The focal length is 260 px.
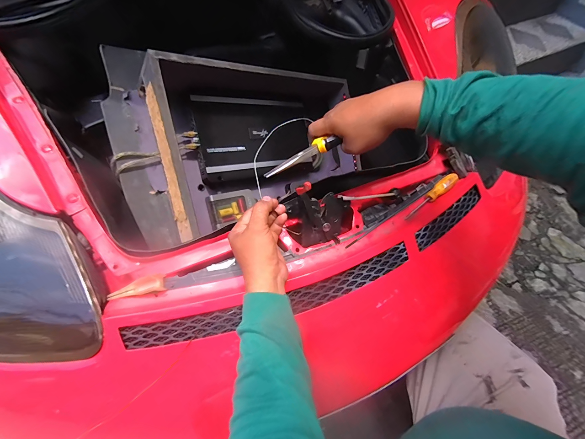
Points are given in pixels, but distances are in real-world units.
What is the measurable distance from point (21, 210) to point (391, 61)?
85.9 centimetres

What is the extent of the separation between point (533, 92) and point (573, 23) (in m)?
2.127

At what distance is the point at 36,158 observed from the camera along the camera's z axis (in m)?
0.440

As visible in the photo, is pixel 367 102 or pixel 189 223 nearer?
pixel 367 102

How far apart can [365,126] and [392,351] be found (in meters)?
0.819

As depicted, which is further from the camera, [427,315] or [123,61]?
[427,315]

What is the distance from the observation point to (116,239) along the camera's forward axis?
43.9 centimetres

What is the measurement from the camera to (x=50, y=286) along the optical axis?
392mm

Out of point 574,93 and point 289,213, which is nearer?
point 574,93

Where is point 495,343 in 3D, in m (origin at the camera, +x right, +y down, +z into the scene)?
(0.439, 0.267, 0.564)

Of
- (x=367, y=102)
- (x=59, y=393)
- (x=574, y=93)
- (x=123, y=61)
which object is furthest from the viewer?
(x=123, y=61)

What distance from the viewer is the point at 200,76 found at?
624mm

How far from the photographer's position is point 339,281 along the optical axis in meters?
0.440

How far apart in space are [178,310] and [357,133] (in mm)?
370

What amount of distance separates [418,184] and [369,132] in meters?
0.280

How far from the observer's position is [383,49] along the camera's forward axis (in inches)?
27.58

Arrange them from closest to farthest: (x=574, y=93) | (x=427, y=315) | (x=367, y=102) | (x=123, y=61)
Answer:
(x=574, y=93), (x=367, y=102), (x=123, y=61), (x=427, y=315)

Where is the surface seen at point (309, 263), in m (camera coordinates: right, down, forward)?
(0.030, 0.075, 0.451)

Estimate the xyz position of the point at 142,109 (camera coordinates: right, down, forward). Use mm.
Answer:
(-337, -249, 589)

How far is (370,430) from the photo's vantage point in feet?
2.437

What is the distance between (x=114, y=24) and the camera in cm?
68.7

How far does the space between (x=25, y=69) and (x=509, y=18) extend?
7.489 ft

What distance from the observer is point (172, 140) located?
1.652 ft
